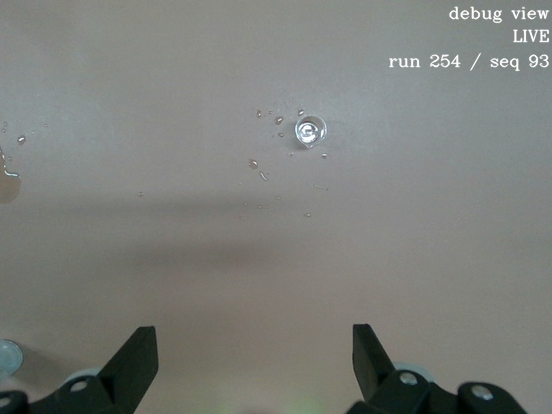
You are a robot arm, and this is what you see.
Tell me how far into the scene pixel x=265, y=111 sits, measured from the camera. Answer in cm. About 58.9 cm.
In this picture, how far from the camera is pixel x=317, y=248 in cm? About 63.1 cm.
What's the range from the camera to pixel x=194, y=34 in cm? About 56.8 cm.
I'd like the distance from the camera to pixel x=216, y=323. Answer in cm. About 66.0 cm.
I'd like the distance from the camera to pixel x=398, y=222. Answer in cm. About 62.0 cm.
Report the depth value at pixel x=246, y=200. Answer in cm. About 61.6 cm.
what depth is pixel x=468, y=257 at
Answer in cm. About 62.9 cm.
